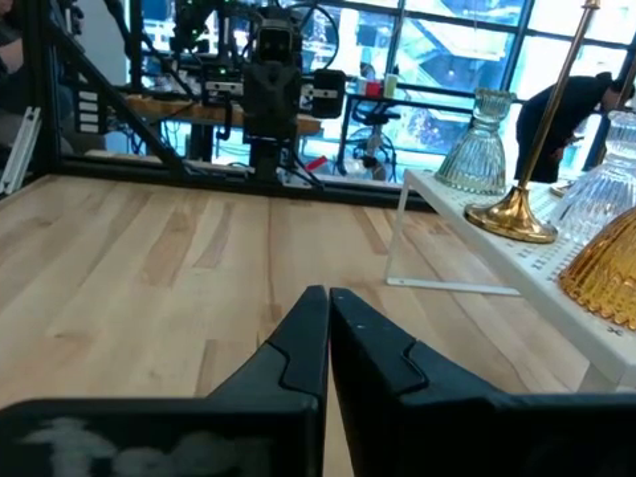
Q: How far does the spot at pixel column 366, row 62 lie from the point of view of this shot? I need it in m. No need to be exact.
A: Depth: 3.65 m.
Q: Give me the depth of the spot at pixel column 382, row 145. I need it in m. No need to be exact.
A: About 3.84 m from the camera.
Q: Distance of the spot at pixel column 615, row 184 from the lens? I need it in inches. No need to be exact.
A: 12 in or so.
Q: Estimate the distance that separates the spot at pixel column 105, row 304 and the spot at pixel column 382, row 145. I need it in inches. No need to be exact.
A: About 143 in, straight-line.
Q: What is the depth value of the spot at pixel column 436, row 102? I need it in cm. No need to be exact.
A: The camera is 377 cm from the spot at pixel column 436, row 102.
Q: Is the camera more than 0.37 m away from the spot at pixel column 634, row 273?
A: No.
